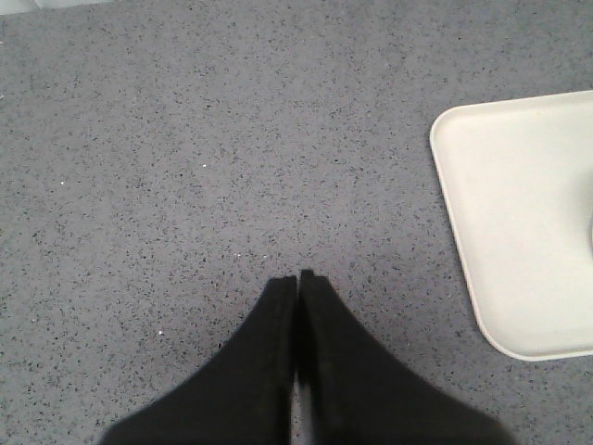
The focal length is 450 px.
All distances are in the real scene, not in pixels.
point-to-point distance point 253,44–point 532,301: 358 millimeters.
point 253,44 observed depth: 483 millimeters.
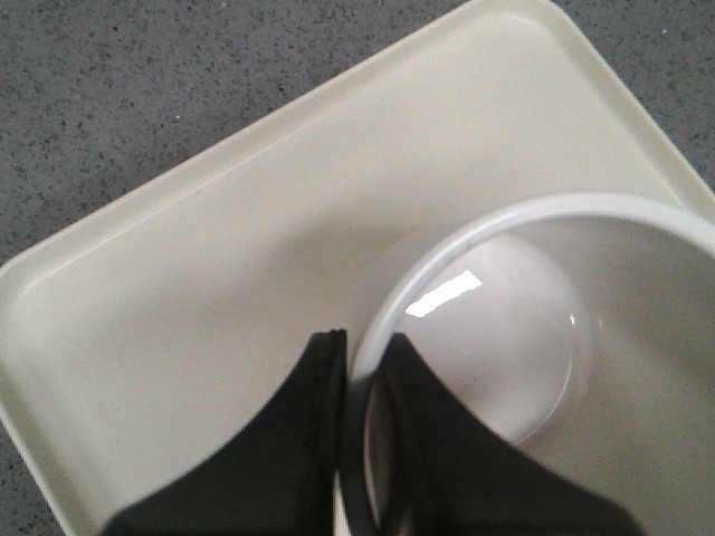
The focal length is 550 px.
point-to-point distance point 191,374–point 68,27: 172 millimeters.
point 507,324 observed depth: 173 millimeters.
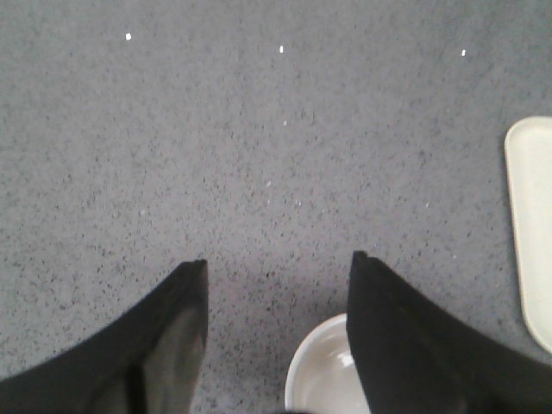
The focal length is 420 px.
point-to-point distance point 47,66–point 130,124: 144 millimeters.
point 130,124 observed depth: 446 millimeters.
